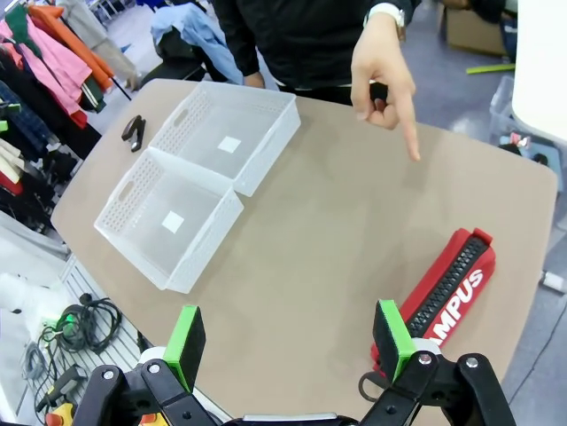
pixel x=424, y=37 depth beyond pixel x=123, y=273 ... 132.6 centimetres.
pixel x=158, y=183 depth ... 71.7 centimetres.
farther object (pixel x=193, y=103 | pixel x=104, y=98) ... Pixel x=104, y=98.
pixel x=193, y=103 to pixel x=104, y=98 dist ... 314.2 centimetres.
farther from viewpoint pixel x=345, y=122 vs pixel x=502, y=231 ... Pixel x=345, y=122.
